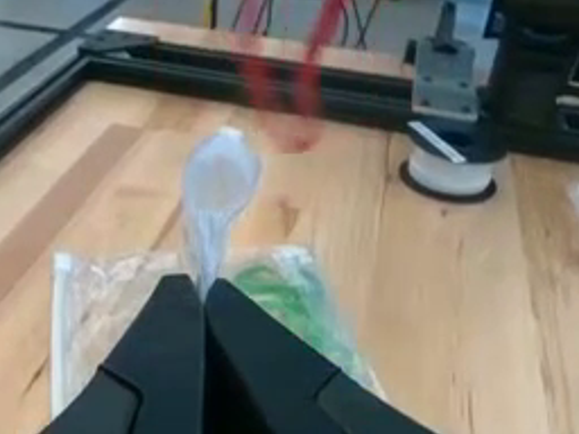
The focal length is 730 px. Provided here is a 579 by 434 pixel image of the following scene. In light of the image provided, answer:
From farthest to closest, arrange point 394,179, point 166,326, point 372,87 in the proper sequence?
point 372,87
point 394,179
point 166,326

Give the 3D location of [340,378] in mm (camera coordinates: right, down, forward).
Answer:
(4, 16, 75)

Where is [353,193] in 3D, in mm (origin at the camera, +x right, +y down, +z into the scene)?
(42, -17, 535)

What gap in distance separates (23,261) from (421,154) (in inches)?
11.47

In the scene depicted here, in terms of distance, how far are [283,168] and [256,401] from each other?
0.488 meters

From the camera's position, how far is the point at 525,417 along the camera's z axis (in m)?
0.380

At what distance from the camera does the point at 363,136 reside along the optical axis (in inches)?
24.18

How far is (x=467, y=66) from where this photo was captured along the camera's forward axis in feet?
2.303

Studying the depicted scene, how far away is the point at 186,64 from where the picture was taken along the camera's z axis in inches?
26.35

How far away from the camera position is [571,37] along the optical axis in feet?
1.866

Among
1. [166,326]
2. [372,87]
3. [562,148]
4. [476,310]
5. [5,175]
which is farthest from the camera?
[372,87]

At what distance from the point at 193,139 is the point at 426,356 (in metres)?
0.260

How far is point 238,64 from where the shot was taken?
673 millimetres

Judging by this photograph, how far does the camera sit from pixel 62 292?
0.395 metres

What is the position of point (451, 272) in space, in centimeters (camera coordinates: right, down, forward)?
(9.3, 3.3, 47.1)

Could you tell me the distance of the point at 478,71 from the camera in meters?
0.697

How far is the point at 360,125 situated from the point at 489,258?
0.607ft

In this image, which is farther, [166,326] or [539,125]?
[539,125]

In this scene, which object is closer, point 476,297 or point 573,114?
point 476,297

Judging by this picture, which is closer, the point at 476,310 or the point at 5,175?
the point at 476,310

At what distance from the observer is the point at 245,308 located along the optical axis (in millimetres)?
91

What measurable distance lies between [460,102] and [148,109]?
9.93 inches

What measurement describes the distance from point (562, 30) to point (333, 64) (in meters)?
0.217
